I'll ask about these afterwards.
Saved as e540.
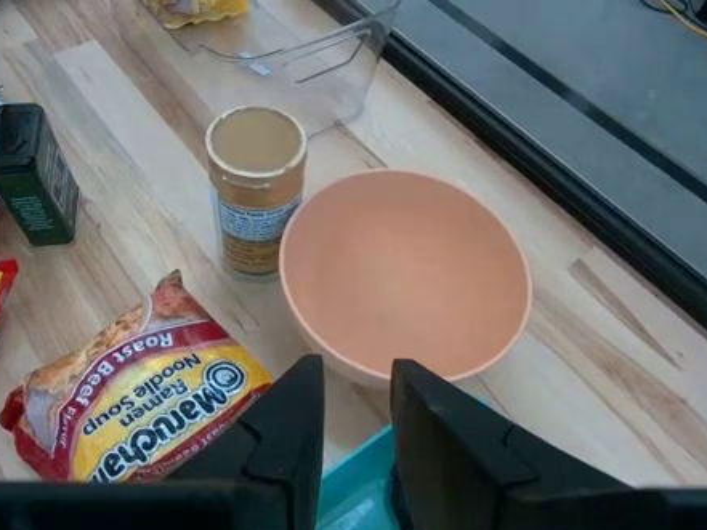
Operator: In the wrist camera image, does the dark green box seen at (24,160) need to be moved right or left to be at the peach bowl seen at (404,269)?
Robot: Right
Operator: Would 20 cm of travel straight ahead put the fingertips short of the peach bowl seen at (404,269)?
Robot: Yes
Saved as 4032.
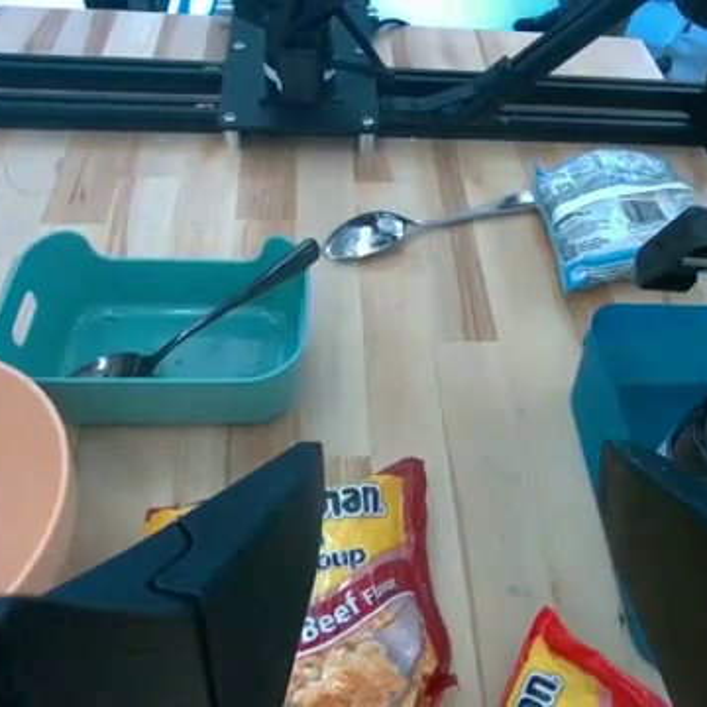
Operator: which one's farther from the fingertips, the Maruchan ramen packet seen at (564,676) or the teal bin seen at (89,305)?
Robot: The teal bin
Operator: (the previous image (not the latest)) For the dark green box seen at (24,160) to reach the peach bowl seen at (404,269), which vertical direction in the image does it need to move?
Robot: Down
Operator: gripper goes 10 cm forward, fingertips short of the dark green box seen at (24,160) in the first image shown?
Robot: Yes
